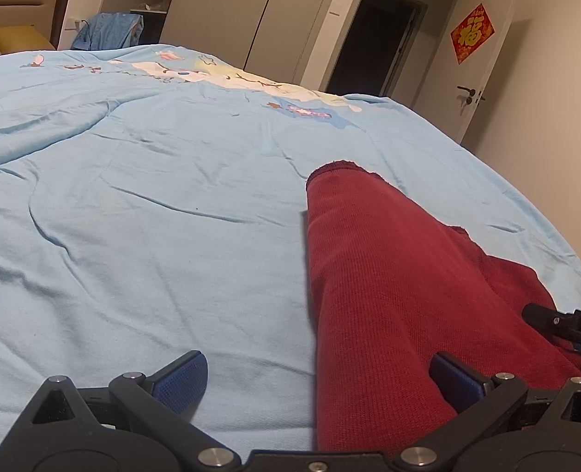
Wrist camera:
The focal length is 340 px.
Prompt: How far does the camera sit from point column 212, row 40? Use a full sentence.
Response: Point column 212, row 40 appears at a camera distance of 101.3 inches.

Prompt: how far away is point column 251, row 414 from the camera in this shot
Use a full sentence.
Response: The depth of point column 251, row 414 is 5.4 inches.

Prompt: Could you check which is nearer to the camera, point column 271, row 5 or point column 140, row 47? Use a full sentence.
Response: Comparing point column 271, row 5 with point column 140, row 47, the nearer to the camera is point column 140, row 47.

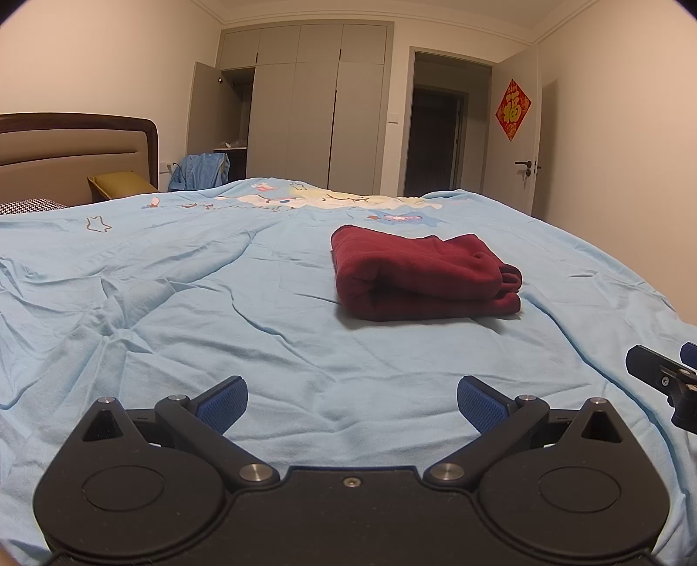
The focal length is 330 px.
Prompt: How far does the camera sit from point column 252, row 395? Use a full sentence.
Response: Point column 252, row 395 appears at a camera distance of 8.1 inches.

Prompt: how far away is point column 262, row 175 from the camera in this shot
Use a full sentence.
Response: The depth of point column 262, row 175 is 116.0 inches.

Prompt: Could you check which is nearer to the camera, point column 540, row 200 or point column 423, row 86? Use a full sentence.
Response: Comparing point column 540, row 200 with point column 423, row 86, the nearer to the camera is point column 540, row 200.

